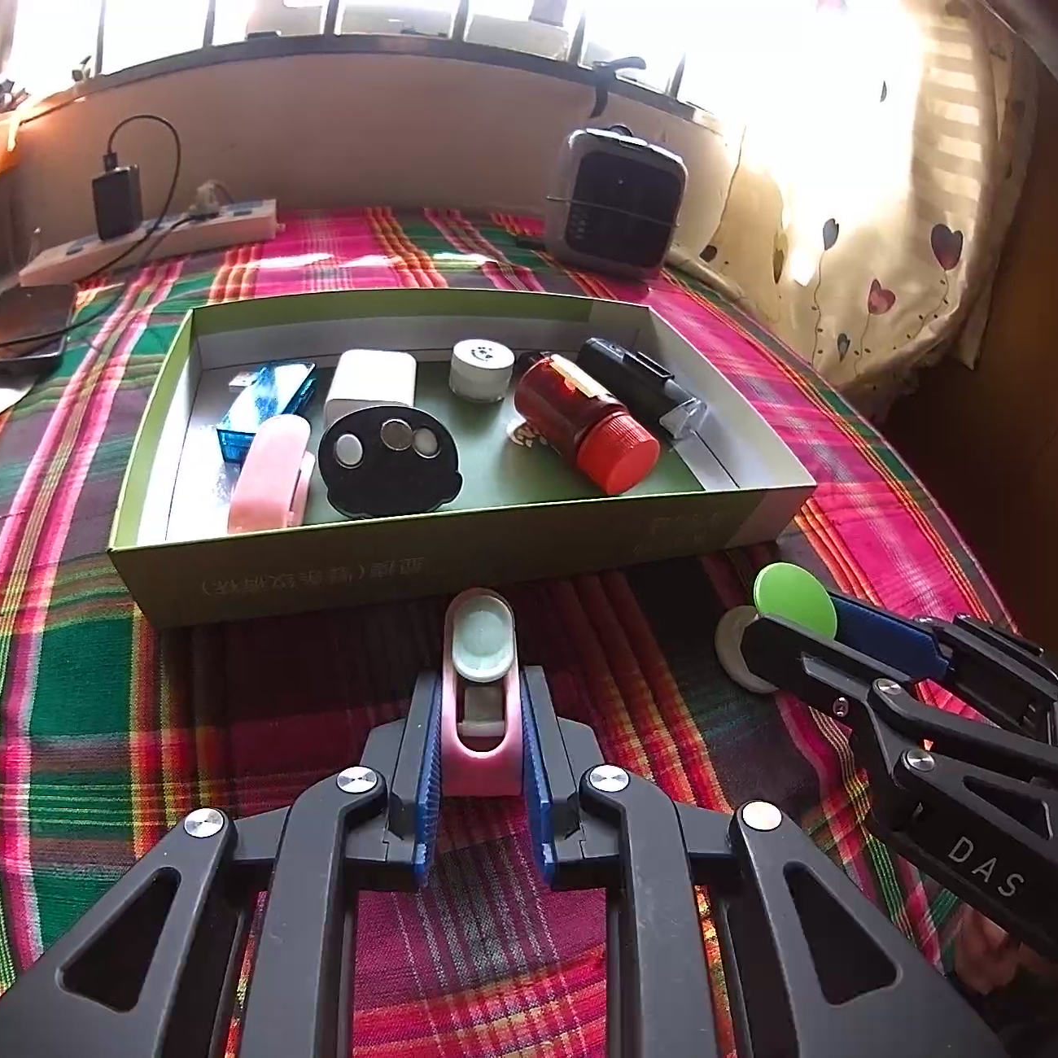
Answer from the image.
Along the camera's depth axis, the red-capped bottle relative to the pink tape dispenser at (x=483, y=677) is farther.
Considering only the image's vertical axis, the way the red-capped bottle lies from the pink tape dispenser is up.
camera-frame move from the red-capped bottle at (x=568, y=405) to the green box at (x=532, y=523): 20 mm left, 47 mm down and 47 mm back
